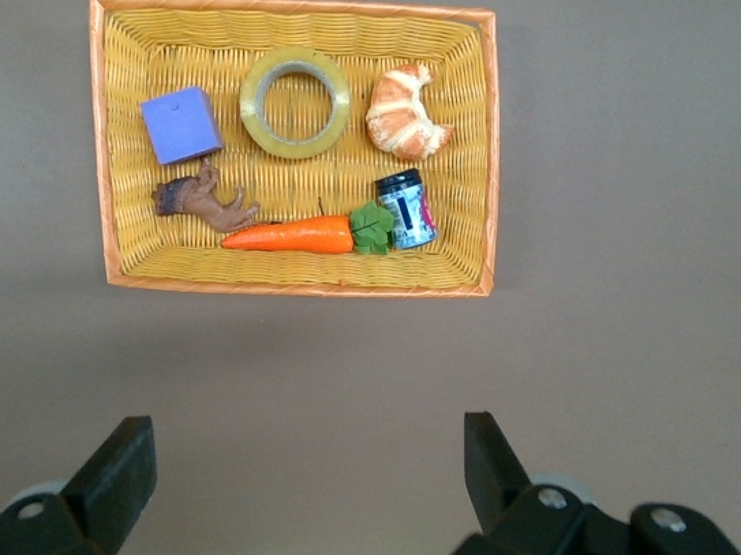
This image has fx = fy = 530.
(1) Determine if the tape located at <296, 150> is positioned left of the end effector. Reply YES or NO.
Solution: YES
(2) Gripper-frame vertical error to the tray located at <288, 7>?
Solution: up by 0.234 m
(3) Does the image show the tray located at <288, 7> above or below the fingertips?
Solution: above
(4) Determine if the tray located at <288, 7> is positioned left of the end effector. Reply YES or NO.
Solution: YES
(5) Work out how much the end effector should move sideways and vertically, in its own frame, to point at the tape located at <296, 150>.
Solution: left by 0.038 m, then up by 0.097 m
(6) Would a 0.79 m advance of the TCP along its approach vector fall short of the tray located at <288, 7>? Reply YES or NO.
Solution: NO
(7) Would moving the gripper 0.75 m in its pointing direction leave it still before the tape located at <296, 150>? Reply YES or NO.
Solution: NO
